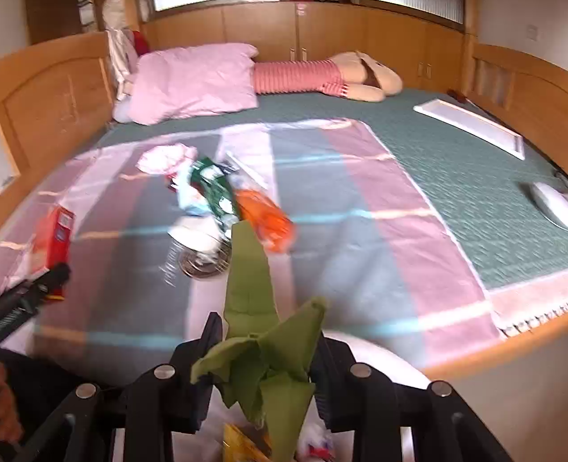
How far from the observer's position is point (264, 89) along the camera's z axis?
3.442 ft

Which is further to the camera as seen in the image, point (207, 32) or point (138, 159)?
point (207, 32)

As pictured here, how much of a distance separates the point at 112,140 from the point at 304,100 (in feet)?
2.433

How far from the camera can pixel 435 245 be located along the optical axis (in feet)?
1.281

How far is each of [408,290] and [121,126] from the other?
1.149m

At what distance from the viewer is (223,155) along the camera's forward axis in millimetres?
624

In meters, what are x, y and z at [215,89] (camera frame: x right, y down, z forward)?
(-0.241, -0.526, 0.894)

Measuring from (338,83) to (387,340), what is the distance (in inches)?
42.24

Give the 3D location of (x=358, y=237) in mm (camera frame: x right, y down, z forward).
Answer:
(112, 9, 404)

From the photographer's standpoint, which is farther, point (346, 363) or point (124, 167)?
point (124, 167)

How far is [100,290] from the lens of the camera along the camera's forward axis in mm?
332

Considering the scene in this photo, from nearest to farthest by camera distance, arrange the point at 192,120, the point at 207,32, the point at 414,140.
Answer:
the point at 414,140 < the point at 192,120 < the point at 207,32

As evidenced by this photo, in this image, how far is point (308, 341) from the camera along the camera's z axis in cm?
8.0

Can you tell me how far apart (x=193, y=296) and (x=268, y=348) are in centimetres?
27.5

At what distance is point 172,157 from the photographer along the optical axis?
21.68 inches

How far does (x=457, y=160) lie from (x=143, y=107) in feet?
3.475

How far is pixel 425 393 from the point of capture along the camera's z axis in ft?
0.209

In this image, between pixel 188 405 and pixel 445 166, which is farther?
pixel 445 166

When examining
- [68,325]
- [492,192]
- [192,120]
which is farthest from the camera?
[192,120]

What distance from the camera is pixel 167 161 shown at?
55.1 centimetres

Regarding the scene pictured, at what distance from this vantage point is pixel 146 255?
38.5cm

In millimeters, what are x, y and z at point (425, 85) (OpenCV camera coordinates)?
(883, -904, 1359)

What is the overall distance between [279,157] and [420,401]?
0.582 meters
